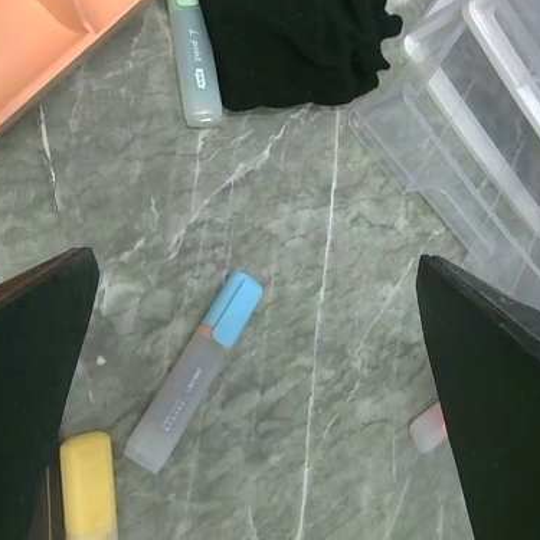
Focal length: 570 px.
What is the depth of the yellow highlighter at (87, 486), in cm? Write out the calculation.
Actual span ≈ 2.4 cm
Edge pixels: (62, 488), (113, 485)
Span in the image = √((113 − 62)² + (488 − 485)²) = 51 px
Distance from the camera = focal length × actual span / span in the image = 570 × 2.4 / 51 = 26.8 cm
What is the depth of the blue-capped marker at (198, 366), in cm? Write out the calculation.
Actual span ≈ 11.5 cm
Edge pixels: (140, 463), (252, 278)
Span in the image = √((252 − 140)² + (463 − 278)²) = 216 px
Distance from the camera = focal length × actual span / span in the image = 570 × 11.5 / 216 = 30.3 cm
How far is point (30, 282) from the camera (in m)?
0.115
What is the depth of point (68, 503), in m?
0.263
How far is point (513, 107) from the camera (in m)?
0.551
